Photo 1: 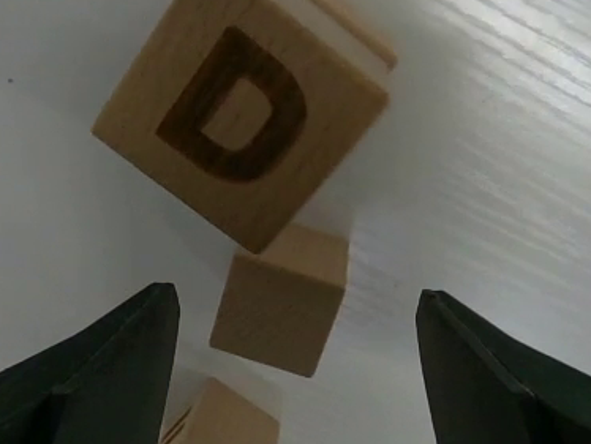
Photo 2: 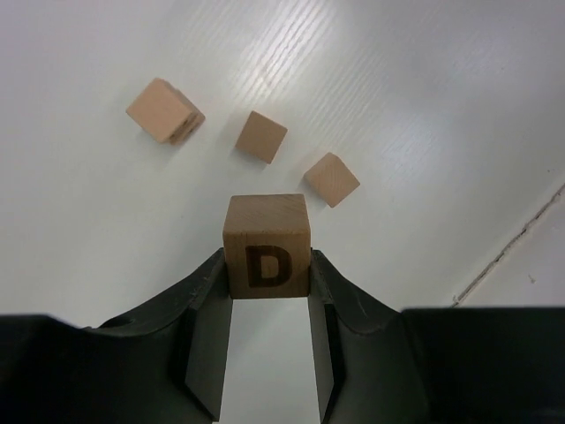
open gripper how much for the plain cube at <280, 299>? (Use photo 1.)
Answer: Just about 2.9 centimeters.
